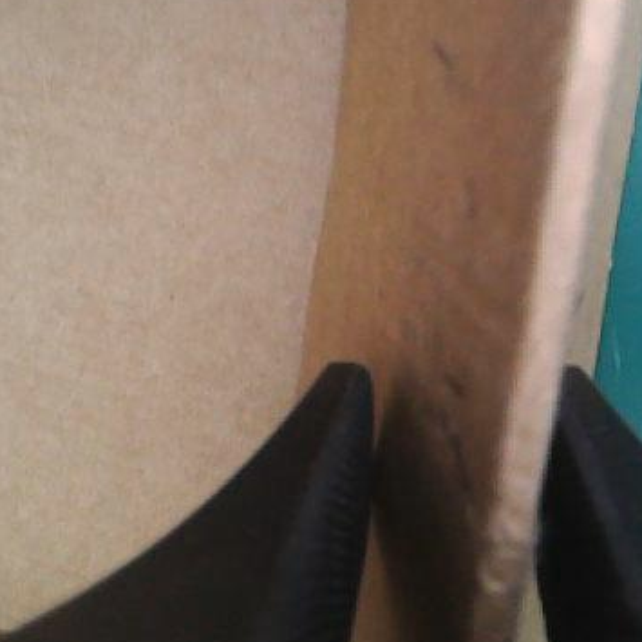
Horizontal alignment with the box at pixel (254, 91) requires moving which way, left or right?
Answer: Should be left.
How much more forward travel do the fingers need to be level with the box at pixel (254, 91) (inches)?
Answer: Roughly 3.3 inches ahead of the tips.
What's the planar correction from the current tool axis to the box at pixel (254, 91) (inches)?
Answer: You'd move 1.7 inches to the left and 1.0 inches up.
